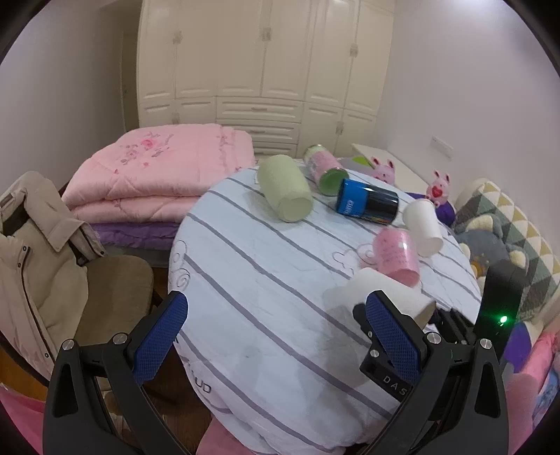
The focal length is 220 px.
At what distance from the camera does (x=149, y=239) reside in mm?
839

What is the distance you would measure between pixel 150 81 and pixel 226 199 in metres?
1.96

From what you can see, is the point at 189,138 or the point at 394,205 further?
the point at 189,138

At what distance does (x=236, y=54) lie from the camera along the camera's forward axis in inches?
53.47

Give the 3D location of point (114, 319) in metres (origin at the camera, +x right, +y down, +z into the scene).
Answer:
(-0.432, 0.240, 0.421)

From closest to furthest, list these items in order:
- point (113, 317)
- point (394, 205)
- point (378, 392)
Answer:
point (378, 392) → point (394, 205) → point (113, 317)

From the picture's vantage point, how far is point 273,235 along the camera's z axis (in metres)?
0.32

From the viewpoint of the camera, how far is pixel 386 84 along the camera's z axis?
154.3cm

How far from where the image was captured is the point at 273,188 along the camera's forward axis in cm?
32.8

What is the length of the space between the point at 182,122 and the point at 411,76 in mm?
2088

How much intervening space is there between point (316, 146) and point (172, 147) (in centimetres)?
82.7

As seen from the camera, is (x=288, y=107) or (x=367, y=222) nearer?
(x=367, y=222)

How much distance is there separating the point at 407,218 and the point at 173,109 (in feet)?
6.72

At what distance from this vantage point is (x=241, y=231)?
313 mm

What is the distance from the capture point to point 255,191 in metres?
0.40

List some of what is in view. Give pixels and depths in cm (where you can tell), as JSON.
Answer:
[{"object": "green-lidded jar", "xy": [324, 168], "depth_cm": 39.8}, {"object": "jacket-draped chair", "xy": [42, 259]}, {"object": "round striped table", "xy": [266, 273], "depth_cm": 25.9}]

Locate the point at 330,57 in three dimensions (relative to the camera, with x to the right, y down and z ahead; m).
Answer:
(0.490, -1.531, 1.418)

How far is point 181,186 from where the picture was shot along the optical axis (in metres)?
0.74
